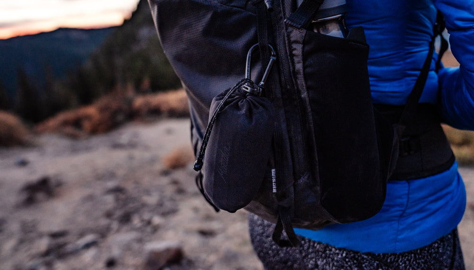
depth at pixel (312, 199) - 516 mm
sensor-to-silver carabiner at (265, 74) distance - 485 mm
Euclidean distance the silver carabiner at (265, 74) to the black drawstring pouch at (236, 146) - 106 mm
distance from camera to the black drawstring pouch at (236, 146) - 465 mm
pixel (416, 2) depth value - 523 mm
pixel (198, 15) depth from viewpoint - 504 mm
